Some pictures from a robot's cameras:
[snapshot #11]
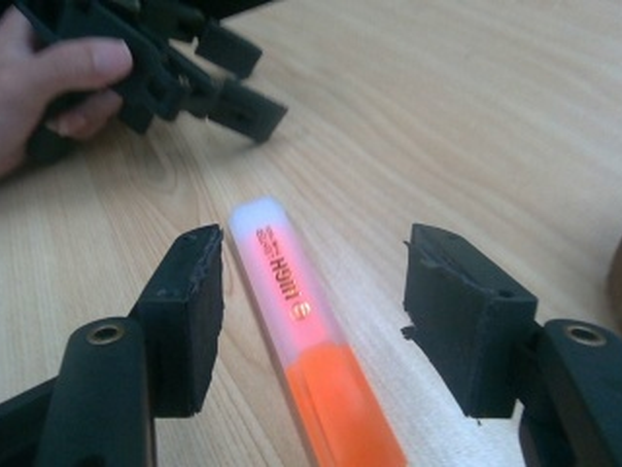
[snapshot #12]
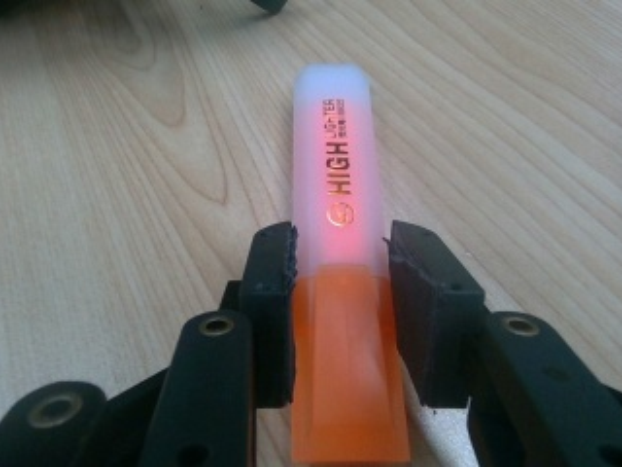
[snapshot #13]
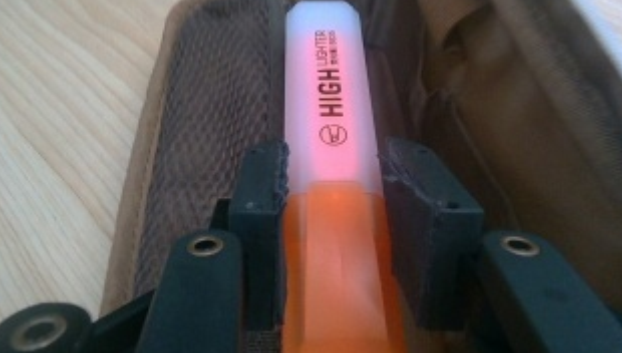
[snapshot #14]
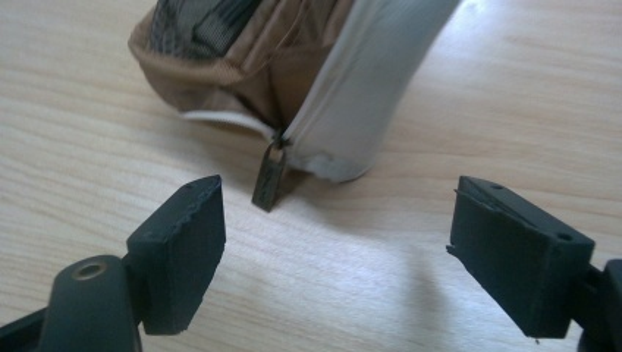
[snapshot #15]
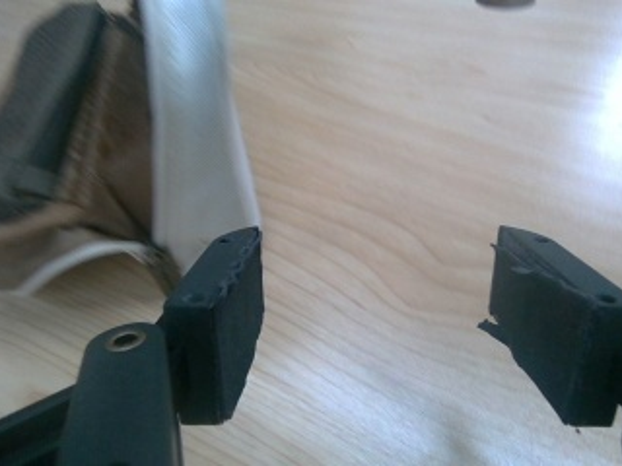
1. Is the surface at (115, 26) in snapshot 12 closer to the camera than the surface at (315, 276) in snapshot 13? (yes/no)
no
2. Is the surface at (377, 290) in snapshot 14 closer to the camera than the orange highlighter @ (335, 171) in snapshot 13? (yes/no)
no
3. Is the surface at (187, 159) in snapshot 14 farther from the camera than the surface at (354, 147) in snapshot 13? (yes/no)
yes
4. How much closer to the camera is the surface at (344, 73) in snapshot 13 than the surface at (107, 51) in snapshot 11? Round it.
2 in
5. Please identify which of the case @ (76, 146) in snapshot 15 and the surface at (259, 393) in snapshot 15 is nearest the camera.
the surface at (259, 393) in snapshot 15
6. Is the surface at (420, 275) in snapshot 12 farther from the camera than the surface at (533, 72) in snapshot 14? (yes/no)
no
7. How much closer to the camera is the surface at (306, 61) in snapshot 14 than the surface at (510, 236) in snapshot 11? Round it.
3 in
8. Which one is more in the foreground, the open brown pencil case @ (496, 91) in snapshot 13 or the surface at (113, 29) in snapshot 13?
the open brown pencil case @ (496, 91) in snapshot 13
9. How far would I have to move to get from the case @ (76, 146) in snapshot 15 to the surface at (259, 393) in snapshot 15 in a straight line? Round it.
5 in
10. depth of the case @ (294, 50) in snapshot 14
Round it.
4 in
